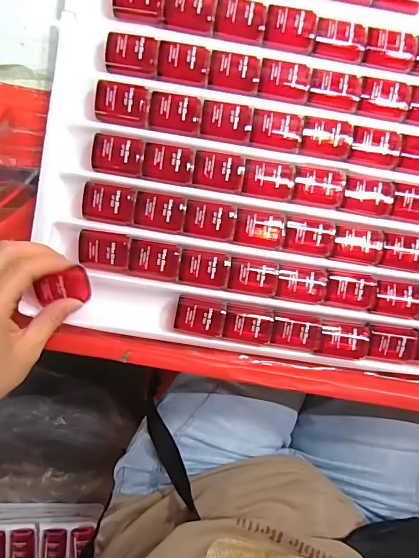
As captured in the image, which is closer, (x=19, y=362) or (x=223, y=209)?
(x=19, y=362)

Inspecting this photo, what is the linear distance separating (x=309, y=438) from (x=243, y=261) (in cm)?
24.9

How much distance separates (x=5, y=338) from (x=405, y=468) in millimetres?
410

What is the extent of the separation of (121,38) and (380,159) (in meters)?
0.24

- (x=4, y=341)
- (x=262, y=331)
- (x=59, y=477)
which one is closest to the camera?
(x=4, y=341)

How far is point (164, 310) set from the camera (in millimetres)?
348

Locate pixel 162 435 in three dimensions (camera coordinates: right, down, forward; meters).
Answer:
(-0.050, 0.168, 0.403)

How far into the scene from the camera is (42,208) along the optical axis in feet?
1.11

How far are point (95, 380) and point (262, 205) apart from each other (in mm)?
696

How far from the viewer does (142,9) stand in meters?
0.34

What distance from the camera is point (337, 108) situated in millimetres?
353

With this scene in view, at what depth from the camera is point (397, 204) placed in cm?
34.6

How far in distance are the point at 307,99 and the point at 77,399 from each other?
77.6 cm

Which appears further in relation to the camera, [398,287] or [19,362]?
[398,287]

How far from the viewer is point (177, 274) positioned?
1.100 feet

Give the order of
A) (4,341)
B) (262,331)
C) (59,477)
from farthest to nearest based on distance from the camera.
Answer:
1. (59,477)
2. (262,331)
3. (4,341)

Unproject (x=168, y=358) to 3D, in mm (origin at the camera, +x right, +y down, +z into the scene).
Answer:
(-37, 73, 348)

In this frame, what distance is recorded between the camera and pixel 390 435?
1.318ft

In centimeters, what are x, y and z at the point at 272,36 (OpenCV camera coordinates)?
(5.2, -20.1, 34.9)

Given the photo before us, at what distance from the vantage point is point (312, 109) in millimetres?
350

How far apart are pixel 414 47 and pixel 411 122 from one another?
0.06 m

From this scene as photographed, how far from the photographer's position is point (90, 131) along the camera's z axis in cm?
34.2

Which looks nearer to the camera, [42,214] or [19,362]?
[19,362]
